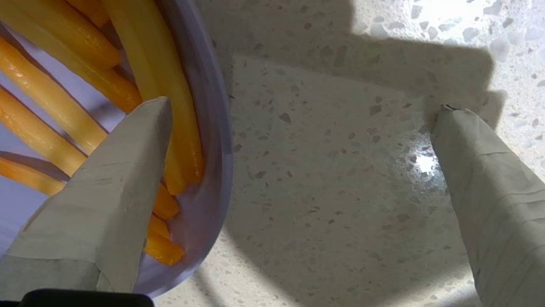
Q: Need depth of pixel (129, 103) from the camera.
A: Its depth is about 5.5in.
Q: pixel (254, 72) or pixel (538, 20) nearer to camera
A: Pixel (538, 20) is nearer.
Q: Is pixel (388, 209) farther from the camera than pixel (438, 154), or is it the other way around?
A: Pixel (388, 209) sits farther back.
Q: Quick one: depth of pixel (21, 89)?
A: Depth: 5.7in.
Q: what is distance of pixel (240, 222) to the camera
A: 6.7in.
